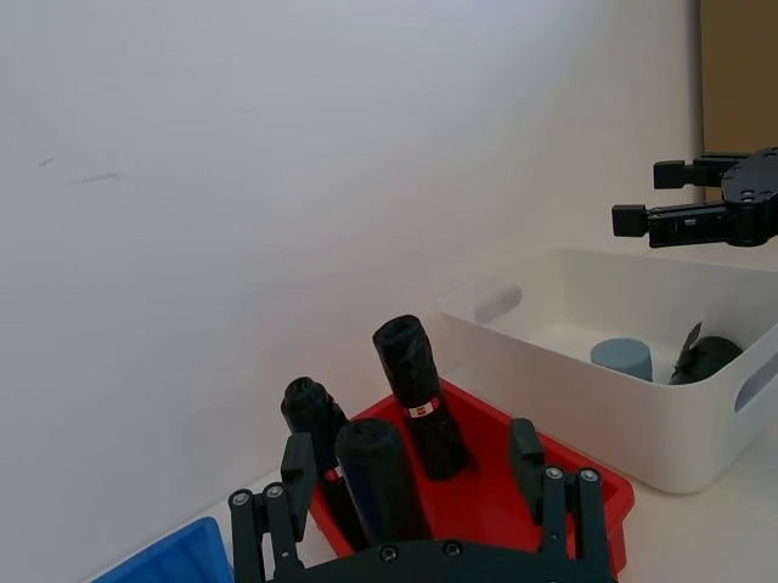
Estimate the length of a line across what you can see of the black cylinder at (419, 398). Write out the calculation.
Actual size ≈ 3.8 cm
Opposite edges: (400, 406), (441, 390)
Size in pixels = √((441 - 400)² + (406 - 390)²) = 44 px
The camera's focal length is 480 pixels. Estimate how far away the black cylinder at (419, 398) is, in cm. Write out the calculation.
Depth = focal length · actual size / size in pixels = 480 · 3.8 / 44 = 41.5 cm
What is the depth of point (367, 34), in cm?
50.5
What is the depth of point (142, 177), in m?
0.430
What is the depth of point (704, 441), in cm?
33.9
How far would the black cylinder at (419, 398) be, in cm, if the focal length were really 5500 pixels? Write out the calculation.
Depth = focal length · actual size / size in pixels = 5500 · 3.8 / 44 = 475.0 cm
